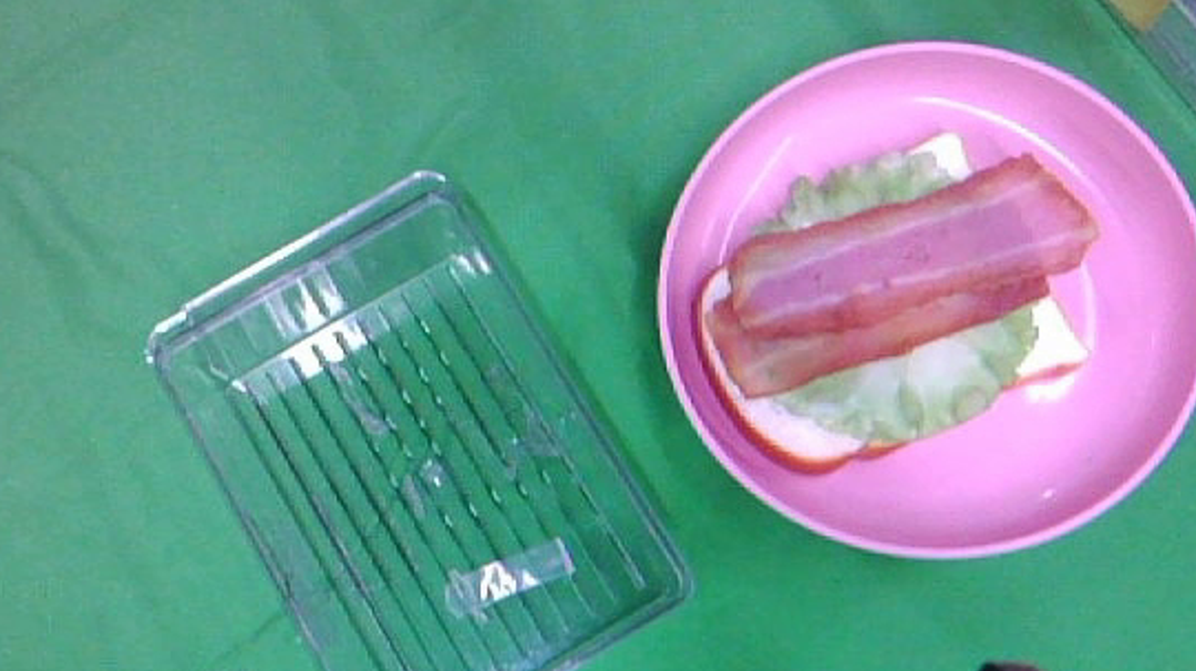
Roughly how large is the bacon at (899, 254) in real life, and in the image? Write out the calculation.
Actual size ~ 13.4 cm
Opposite edges: (732, 302), (1077, 203)
Apparent size = sqrt((1077 - 732)**2 + (302 - 203)**2) = 359 px
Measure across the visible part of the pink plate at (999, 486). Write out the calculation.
Actual size ~ 20.1 cm
Opposite edges: (936, 43), (936, 556)
Apparent size = 556 - 43 = 513 px
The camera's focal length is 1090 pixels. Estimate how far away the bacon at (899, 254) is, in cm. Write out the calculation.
Depth = focal length * actual size / apparent size = 1090 * 13.4 / 359 = 40.7 cm
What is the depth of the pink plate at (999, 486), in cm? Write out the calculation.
Depth = focal length * actual size / apparent size = 1090 * 20.1 / 513 = 42.7 cm
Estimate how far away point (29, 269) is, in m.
0.474
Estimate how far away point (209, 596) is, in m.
0.448
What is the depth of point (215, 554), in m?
0.450
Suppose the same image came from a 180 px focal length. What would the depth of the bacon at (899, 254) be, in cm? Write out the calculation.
Depth = focal length * actual size / apparent size = 180 * 13.4 / 359 = 6.7 cm
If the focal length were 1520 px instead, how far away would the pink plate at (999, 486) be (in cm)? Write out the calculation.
Depth = focal length * actual size / apparent size = 1520 * 20.1 / 513 = 59.6 cm
